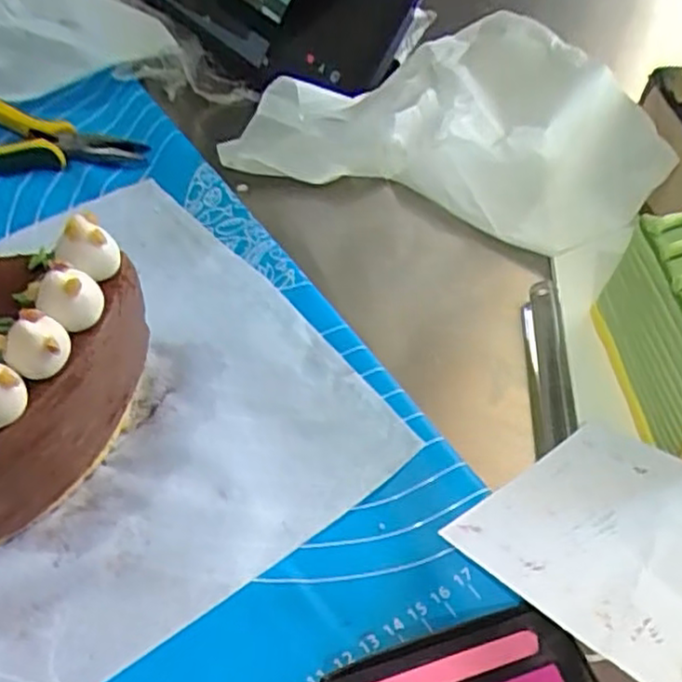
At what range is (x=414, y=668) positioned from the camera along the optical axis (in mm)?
200

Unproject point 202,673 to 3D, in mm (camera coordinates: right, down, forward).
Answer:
(-43, 104, 210)

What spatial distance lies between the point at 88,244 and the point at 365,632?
15.2cm

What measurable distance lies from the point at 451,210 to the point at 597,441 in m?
0.14

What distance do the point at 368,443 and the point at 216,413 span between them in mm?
61

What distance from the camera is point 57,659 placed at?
21.0 centimetres

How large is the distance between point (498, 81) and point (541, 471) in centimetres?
18.4

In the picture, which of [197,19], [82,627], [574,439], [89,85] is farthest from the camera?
[197,19]

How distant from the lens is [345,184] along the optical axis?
360 millimetres

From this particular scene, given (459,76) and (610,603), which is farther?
(459,76)

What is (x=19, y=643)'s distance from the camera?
212 mm

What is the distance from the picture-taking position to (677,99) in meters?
0.33

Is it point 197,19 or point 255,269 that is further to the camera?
point 197,19

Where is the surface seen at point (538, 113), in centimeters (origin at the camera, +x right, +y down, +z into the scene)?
(9.6, -10.9, 35.6)

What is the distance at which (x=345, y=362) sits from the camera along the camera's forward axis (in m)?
0.28

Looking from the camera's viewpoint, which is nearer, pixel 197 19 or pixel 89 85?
pixel 89 85

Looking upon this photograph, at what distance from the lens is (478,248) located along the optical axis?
35.2 centimetres

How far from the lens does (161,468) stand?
253mm

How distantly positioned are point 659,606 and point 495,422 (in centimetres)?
25.8

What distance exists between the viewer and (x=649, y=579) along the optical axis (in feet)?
0.65

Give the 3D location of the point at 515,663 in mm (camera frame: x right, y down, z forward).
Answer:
(54, 99, 206)

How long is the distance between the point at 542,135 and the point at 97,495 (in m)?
0.27

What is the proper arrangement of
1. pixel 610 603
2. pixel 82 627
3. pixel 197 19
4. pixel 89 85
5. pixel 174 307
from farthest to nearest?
pixel 197 19, pixel 89 85, pixel 174 307, pixel 82 627, pixel 610 603
